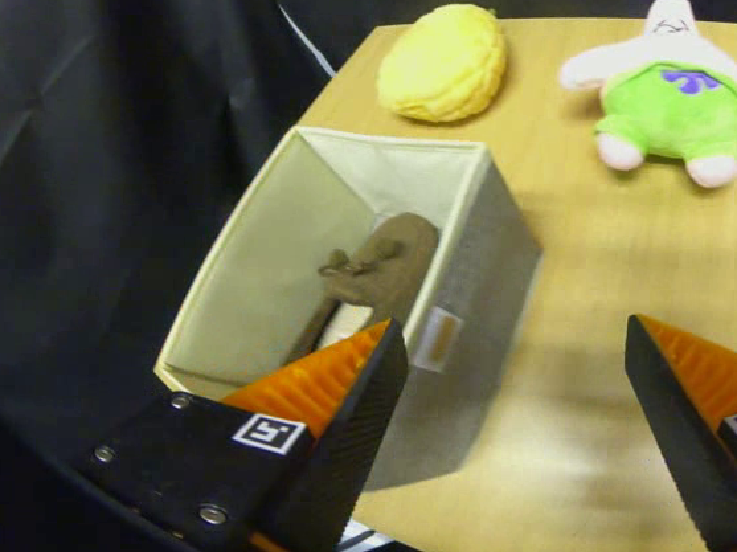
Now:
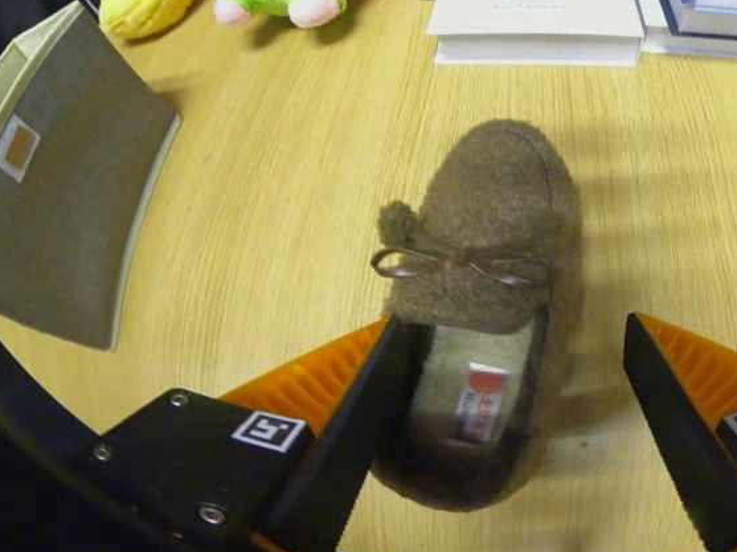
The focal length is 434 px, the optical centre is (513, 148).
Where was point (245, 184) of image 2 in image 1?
hidden
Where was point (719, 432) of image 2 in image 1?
on the gripper
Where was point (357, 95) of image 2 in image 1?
out of view
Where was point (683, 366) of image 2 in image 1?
on the gripper
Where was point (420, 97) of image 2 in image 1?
out of view
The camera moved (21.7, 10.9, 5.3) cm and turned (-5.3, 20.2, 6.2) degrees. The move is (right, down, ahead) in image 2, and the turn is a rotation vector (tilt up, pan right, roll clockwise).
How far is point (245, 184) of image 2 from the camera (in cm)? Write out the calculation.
Match in image 1: hidden, so can't triangulate
Depth by eye ≈ 28.8 cm
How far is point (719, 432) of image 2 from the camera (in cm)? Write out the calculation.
Match in image 1: it moves with the camera, so can't triangulate
Depth by eye ≈ 6.7 cm
